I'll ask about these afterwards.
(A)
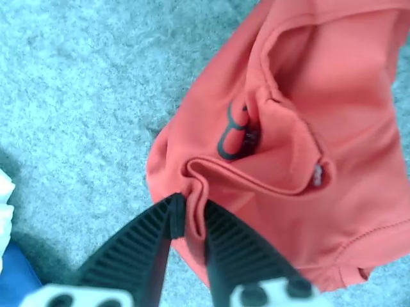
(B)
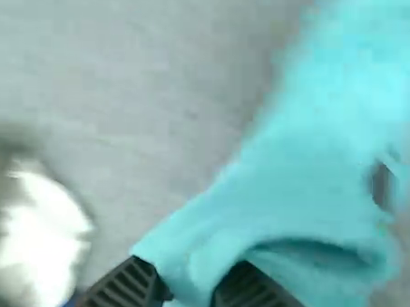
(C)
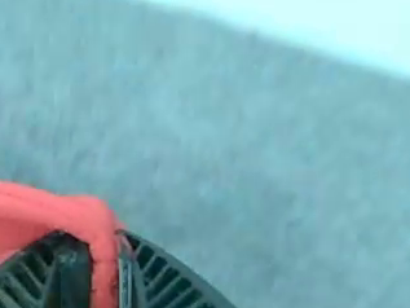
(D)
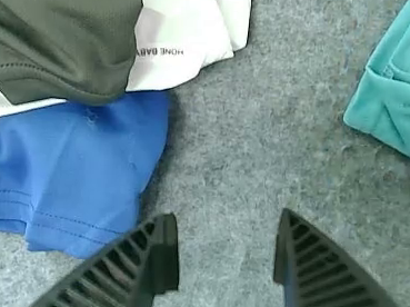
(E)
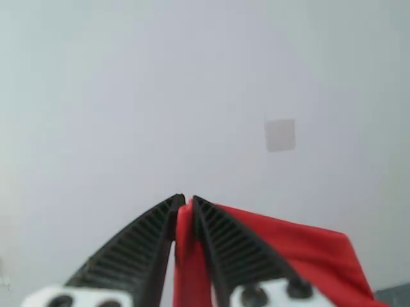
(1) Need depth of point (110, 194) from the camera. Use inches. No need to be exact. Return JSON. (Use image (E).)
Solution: {"value_in": 21}
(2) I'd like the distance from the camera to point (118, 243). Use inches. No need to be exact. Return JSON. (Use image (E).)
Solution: {"value_in": 4}
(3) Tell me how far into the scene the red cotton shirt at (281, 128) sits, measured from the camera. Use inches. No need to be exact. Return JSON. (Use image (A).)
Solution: {"value_in": 6}
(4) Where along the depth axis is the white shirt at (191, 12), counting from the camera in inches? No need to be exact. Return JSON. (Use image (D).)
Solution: {"value_in": 11}
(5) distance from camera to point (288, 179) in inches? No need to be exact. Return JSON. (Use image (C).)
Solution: {"value_in": 19}
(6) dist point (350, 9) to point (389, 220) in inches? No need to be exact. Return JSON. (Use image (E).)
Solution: {"value_in": 17}
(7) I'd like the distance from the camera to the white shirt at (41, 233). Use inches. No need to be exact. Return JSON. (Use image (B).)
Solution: {"value_in": 11}
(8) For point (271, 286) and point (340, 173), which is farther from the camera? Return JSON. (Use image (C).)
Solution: {"value": "point (340, 173)"}
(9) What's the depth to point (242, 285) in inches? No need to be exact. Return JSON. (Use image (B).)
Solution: {"value_in": 4}
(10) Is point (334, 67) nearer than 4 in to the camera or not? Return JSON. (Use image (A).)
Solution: {"value": false}
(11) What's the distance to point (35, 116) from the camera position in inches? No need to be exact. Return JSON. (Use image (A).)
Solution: {"value_in": 7}
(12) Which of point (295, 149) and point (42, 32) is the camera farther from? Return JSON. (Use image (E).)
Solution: {"value": "point (295, 149)"}
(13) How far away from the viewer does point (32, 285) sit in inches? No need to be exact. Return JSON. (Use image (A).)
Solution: {"value_in": 8}
